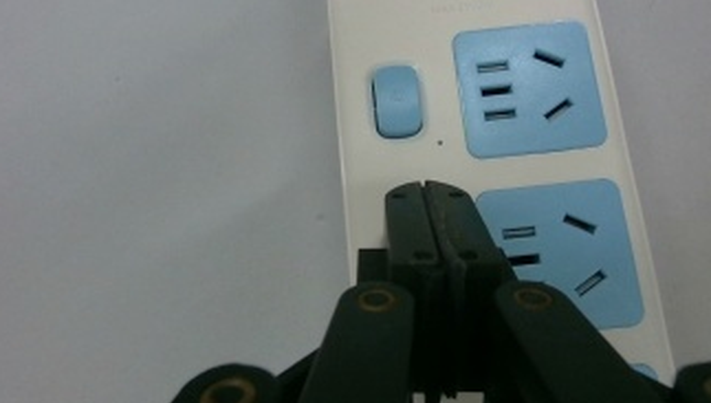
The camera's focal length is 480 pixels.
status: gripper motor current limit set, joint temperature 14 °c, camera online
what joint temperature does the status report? the status reports a joint temperature of 14 °c.
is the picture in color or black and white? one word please color
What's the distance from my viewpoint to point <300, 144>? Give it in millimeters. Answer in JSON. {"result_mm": 152}
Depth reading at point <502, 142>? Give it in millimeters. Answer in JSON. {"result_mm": 114}
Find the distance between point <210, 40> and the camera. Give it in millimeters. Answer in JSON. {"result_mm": 162}
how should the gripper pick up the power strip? grip its sides, avoid the slots
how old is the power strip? i can't tell its age from a photo.
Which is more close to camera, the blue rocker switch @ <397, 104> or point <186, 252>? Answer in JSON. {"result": "blue rocker switch @ <397, 104>"}
